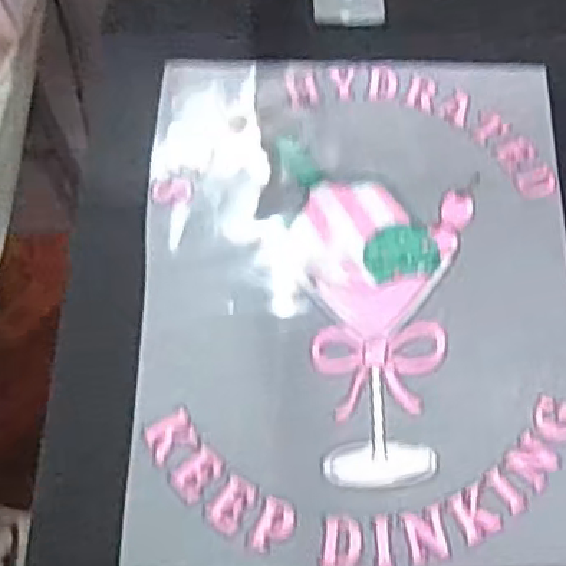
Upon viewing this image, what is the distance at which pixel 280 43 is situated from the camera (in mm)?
711

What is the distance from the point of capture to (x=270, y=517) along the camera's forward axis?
51.9 centimetres

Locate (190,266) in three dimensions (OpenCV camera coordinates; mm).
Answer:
(-62, -11, 605)

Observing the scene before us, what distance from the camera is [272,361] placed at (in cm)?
56.8

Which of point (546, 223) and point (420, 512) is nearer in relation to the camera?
point (420, 512)

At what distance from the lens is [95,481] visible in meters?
0.537

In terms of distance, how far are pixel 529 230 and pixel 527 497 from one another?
19.5 cm

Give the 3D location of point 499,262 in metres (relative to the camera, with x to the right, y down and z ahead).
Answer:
(0.154, -0.015, 0.589)

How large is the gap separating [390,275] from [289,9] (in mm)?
278

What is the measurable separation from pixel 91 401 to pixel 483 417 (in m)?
0.250

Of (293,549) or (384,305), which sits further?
(384,305)

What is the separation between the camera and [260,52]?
27.84 inches

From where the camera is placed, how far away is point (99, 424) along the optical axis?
0.552 meters

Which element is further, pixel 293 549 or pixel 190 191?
pixel 190 191

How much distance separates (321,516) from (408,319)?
14.4 centimetres

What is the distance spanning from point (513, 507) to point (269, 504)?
5.91 inches

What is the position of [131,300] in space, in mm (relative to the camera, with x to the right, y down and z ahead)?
(-100, 12, 592)

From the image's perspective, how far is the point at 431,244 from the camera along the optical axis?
1.963 ft

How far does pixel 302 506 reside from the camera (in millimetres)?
521

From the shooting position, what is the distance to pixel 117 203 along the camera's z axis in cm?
62.5

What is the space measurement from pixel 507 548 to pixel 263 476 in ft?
0.511
